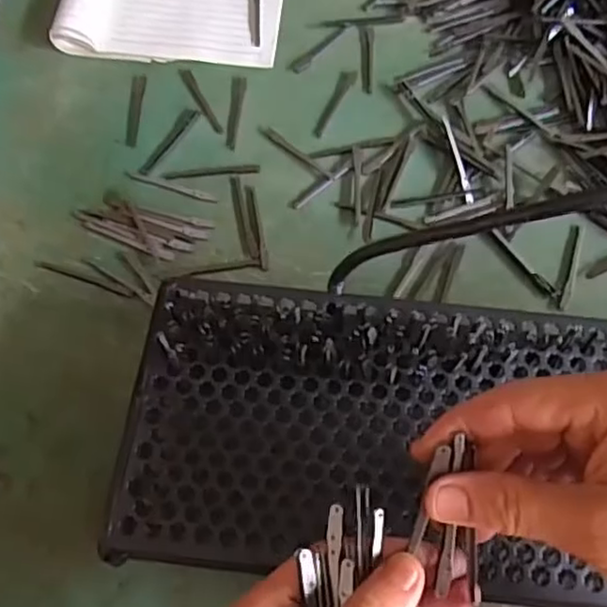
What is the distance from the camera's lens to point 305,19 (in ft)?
1.797

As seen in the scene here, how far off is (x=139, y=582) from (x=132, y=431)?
0.310 feet

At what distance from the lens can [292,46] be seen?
53.6 centimetres

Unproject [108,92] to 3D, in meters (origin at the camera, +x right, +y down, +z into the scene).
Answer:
(-0.149, -0.161, 0.518)

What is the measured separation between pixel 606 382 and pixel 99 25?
0.469 meters

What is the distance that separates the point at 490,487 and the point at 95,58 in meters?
0.447

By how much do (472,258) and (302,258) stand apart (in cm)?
11.3

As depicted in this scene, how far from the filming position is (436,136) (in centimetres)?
49.1

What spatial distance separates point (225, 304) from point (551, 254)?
228 millimetres

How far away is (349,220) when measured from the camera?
463 millimetres

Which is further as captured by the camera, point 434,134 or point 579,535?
point 434,134

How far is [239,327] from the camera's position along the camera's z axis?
34.5 centimetres

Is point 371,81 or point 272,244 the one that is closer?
point 272,244

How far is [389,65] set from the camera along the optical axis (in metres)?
0.521

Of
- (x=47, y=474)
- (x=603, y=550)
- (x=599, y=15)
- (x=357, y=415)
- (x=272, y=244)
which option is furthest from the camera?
(x=599, y=15)

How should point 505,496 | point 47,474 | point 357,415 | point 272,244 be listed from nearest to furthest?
1. point 505,496
2. point 357,415
3. point 47,474
4. point 272,244

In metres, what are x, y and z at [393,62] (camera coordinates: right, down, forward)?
(0.069, -0.186, 0.522)

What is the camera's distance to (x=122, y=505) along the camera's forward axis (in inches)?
12.49

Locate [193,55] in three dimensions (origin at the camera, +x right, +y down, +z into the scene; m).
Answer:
(-0.087, -0.194, 0.532)

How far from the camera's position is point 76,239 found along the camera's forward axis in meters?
0.462

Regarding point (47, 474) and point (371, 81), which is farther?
point (371, 81)

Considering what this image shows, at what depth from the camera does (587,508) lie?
0.219 metres

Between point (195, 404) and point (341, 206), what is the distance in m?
0.192
